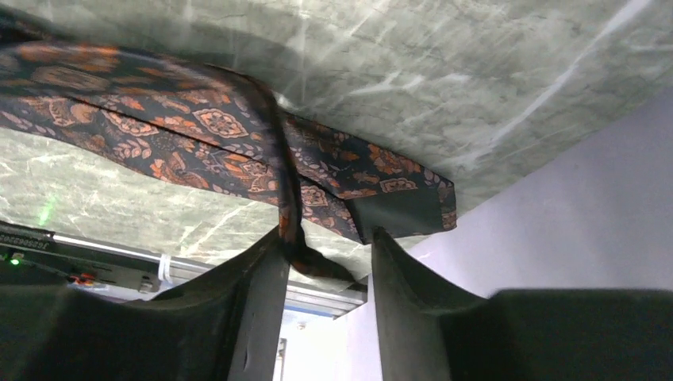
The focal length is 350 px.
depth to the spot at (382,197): 0.167 metres.
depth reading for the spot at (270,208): 0.204 metres.
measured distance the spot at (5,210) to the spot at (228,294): 0.261 metres.
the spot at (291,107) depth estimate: 0.136 metres.
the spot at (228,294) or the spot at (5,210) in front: The spot at (228,294).
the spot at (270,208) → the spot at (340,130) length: 0.081 metres.
